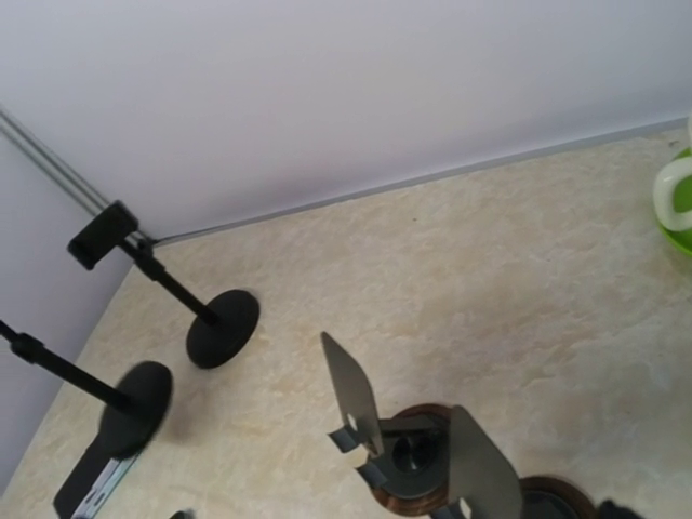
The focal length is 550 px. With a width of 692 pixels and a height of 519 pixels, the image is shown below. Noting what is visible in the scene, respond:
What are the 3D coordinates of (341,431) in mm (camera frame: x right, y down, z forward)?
(0, 130, 407)

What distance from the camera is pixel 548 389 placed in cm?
39.7

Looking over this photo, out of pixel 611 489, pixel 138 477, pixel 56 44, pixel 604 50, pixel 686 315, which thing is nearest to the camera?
pixel 611 489

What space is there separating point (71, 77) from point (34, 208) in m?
0.284

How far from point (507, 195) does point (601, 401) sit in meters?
0.257

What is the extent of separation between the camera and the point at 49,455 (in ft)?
2.451

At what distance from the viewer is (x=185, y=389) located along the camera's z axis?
659 mm

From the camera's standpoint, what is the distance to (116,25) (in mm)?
648

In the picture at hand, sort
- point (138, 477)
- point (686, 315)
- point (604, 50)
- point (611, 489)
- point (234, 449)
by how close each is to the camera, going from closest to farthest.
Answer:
point (611, 489) < point (686, 315) < point (604, 50) < point (234, 449) < point (138, 477)

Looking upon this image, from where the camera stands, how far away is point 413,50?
55.4 cm

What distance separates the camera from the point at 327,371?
1.786 ft

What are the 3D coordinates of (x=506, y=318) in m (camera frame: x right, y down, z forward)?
(0.143, 0.050, 0.463)

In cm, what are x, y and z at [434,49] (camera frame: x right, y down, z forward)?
(9.6, -21.7, 54.4)

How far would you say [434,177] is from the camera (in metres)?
0.663

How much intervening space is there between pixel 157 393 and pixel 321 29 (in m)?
0.420

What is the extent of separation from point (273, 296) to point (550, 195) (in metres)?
0.349

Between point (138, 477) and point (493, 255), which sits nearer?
point (493, 255)

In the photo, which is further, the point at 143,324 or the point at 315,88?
the point at 143,324

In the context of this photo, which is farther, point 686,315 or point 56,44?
point 56,44

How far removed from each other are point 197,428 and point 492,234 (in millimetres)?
385

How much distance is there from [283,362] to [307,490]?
0.160 m

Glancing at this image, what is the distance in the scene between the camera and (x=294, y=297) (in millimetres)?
654

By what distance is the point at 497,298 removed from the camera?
0.481 meters
